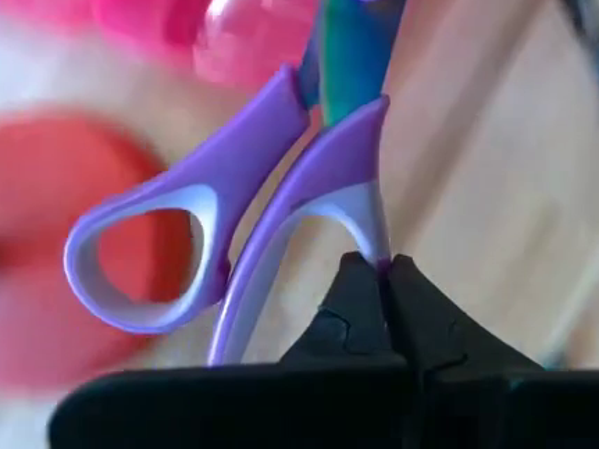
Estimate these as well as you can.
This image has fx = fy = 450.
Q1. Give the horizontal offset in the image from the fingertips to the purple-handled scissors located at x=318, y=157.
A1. left: 17 millimeters

